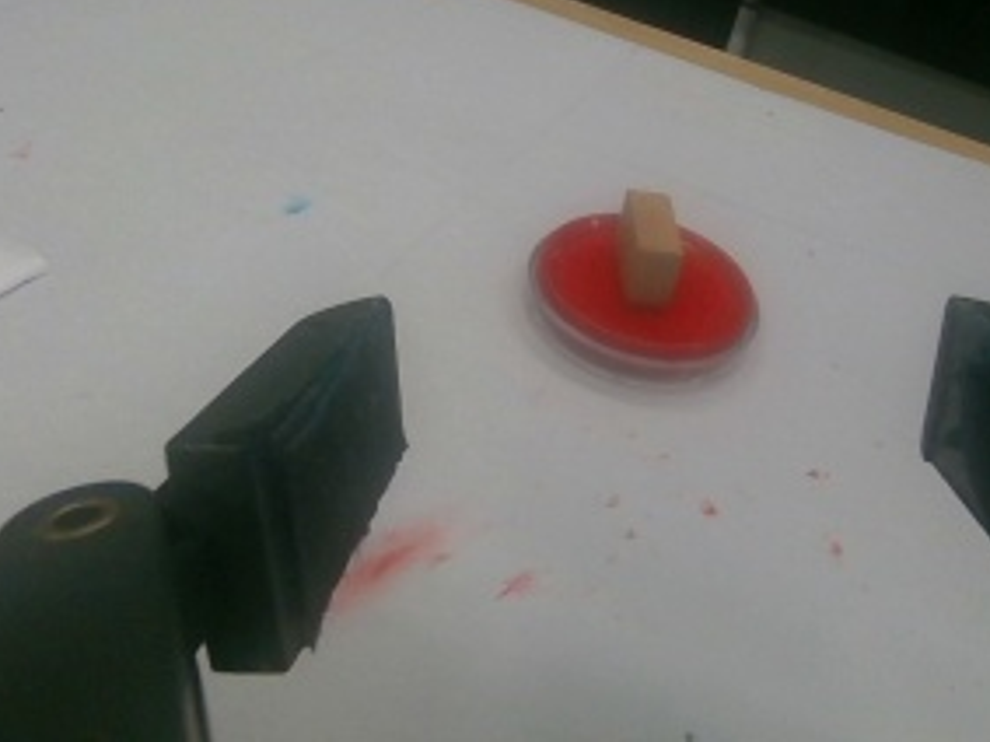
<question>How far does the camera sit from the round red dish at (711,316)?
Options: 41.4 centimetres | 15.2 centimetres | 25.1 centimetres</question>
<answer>25.1 centimetres</answer>
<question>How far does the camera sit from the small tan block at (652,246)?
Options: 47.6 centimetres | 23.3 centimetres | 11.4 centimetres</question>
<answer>23.3 centimetres</answer>
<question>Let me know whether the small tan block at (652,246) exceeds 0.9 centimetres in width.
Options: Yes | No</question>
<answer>Yes</answer>
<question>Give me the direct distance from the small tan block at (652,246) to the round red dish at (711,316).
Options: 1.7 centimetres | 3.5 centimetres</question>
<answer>3.5 centimetres</answer>
